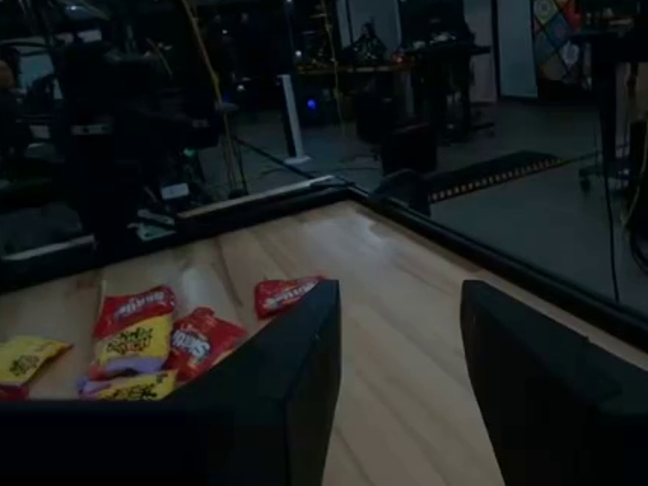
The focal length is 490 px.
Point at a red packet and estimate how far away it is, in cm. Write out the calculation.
Position in the image: (206, 335)
Edge pixels: (167, 367), (221, 319)
Size in the image = sqrt((221 - 167)^2 + (367 - 319)^2) = 72 px
Real size ≈ 6.0 cm
Distance = focal length * real size / size in the image = 490 * 6.0 / 72 = 40.8 cm
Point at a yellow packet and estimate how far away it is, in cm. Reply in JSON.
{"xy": [149, 386], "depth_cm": 38.8}
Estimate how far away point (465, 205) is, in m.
3.32
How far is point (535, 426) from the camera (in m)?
0.07
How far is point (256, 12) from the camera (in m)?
4.72
